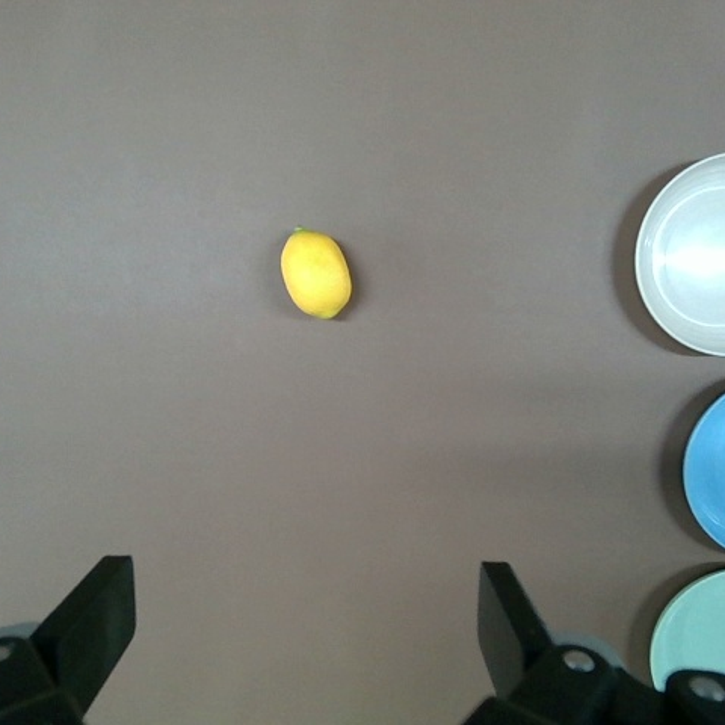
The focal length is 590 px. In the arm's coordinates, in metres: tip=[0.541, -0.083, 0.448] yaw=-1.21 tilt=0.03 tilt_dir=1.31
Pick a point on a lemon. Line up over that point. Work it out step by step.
Lemon: at (314, 268)
Spot straight below the gripper: (344, 396)
Error right in the image: about -0.023 m
Error up in the image: about 0.127 m
Image right, in the arm's axes = (cos(yaw), sin(yaw)) = (cos(-1.21), sin(-1.21)) = (0.353, -0.936)
Image up, in the arm's axes = (-sin(yaw), cos(yaw)) = (0.936, 0.353)
Move = error right * image right + error up * image up = -0.023 * (0.353, -0.936) + 0.127 * (0.936, 0.353) = (0.111, 0.066) m
New position = tip + move = (0.541, -0.083) + (0.111, 0.066) = (0.652, -0.017) m
Length of the move = sqrt(0.111^2 + 0.066^2) = 0.129 m
Lined up to begin with (within 0.02 m)? 0.129 >= 0.02, so no
